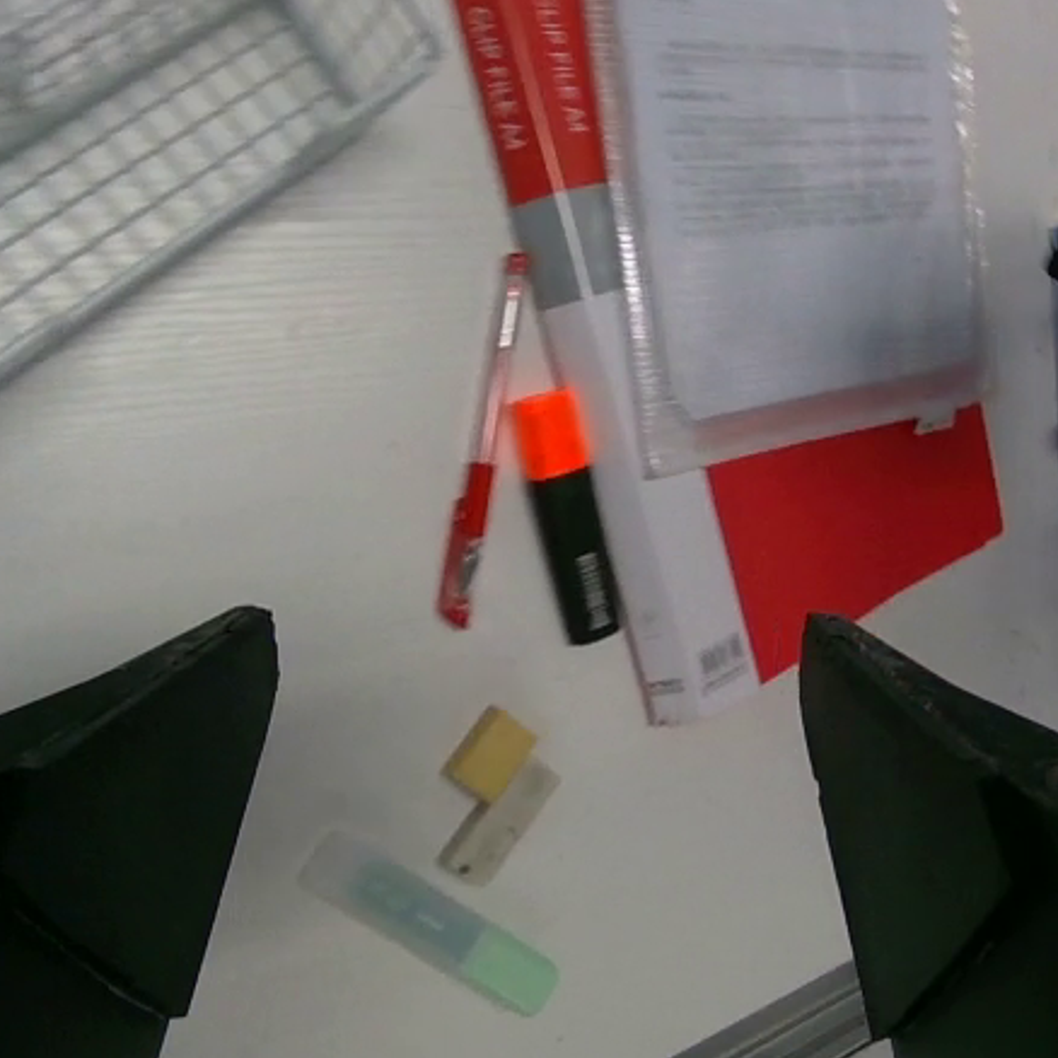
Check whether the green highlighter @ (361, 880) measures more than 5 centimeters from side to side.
no

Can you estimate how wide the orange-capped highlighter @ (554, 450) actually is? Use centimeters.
~2.6 centimeters

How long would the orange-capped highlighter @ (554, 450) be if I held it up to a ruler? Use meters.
~0.104 meters

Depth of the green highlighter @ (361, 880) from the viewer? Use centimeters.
~35.6 centimeters

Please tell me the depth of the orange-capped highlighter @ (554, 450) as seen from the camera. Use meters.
~0.377 meters

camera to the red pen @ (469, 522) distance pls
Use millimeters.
~371 millimeters

